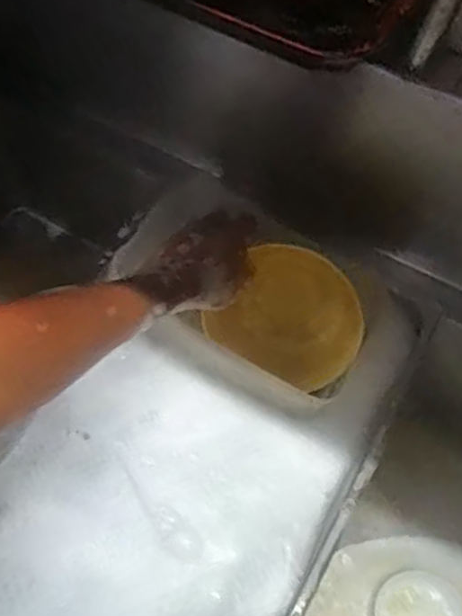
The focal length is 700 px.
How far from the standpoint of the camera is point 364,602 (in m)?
0.783

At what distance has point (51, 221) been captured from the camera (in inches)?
38.64

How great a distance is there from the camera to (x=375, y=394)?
681 mm

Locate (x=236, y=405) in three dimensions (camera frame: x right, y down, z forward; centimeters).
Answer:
(0.4, 9.5, 68.3)

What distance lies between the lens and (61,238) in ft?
3.280

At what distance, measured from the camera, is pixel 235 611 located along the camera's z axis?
58.6 centimetres

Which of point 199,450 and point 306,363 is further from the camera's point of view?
point 306,363

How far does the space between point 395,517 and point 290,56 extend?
1.833ft

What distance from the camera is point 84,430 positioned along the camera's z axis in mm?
673

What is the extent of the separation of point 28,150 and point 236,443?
474mm

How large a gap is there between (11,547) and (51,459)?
0.087 meters

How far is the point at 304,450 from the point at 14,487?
0.277 metres

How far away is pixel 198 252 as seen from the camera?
60.7 centimetres

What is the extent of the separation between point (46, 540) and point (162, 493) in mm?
116

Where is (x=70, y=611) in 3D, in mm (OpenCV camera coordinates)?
(-144, 270, 604)

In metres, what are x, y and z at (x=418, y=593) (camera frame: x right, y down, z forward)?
(0.205, 0.318, 0.799)

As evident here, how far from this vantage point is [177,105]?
857 mm

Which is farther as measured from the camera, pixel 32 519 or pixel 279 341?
pixel 279 341

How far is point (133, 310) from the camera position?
518 millimetres

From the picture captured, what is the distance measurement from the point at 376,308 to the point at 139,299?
283 millimetres
